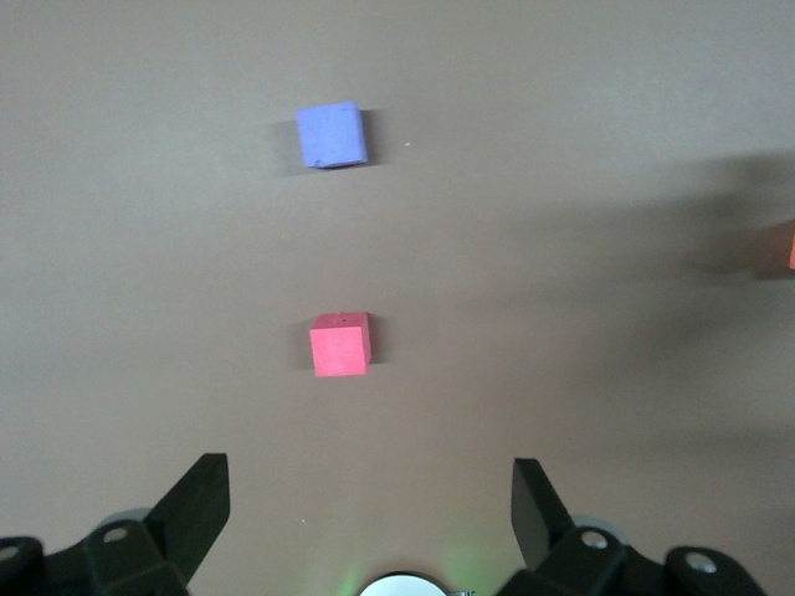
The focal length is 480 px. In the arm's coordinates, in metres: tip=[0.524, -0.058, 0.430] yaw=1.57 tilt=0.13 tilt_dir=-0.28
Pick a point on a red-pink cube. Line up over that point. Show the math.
Red-pink cube: at (342, 344)
Going straight down, the gripper lands at: (405, 278)
Error right in the image ≈ -0.073 m
Error up in the image ≈ -0.067 m
Image right, in the arm's axes = (cos(yaw), sin(yaw)) = (cos(1.57), sin(1.57)) = (0.001, 1.000)
Image up, in the arm's axes = (-sin(yaw), cos(yaw)) = (-1.000, 0.001)
Move = error right × image right + error up × image up = -0.073 × (0.001, 1.000) + (-0.067) × (-1.000, 0.001) = (0.067, -0.073) m
Goal = tip + move = (0.524, -0.058) + (0.067, -0.073) = (0.591, -0.131) m
Length of the move = √(0.067² + (-0.073)²) = 0.099 m
Lined up already (within 0.02 m)? 0.099 ≥ 0.02, so no
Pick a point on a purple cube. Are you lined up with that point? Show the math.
Purple cube: at (332, 135)
Going straight down, the gripper lands at: (405, 278)
Error right in the image ≈ -0.071 m
Error up in the image ≈ 0.162 m
Image right, in the arm's axes = (cos(yaw), sin(yaw)) = (cos(1.57), sin(1.57)) = (0.001, 1.000)
Image up, in the arm's axes = (-sin(yaw), cos(yaw)) = (-1.000, 0.001)
Move = error right × image right + error up × image up = -0.071 × (0.001, 1.000) + 0.162 × (-1.000, 0.001) = (-0.162, -0.071) m
Goal = tip + move = (0.524, -0.058) + (-0.162, -0.071) = (0.362, -0.129) m
Length of the move = √((-0.162)² + (-0.071)²) = 0.177 m
Lined up (within 0.02 m)? 0.177 ≥ 0.02, so no
